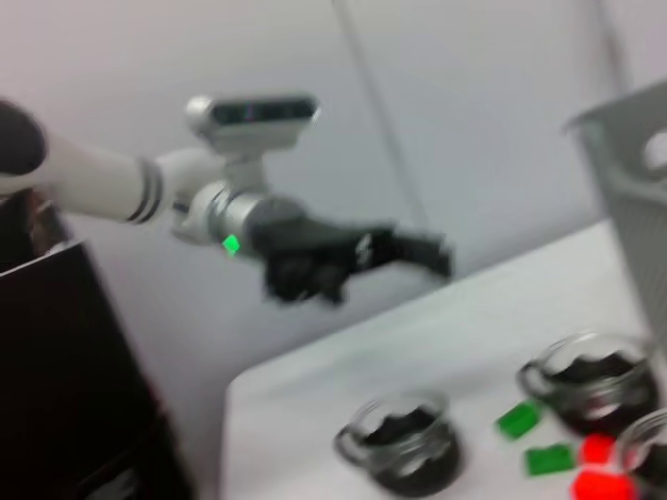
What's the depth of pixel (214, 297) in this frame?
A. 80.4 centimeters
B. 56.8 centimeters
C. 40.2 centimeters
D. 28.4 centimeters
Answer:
A
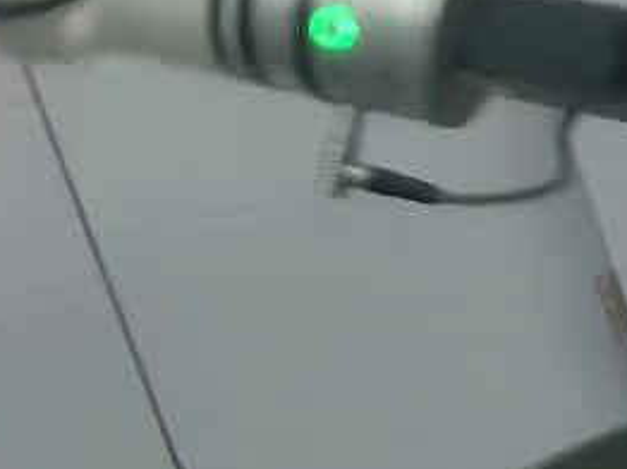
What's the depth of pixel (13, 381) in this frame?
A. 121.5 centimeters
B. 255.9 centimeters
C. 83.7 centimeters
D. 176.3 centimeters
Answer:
C
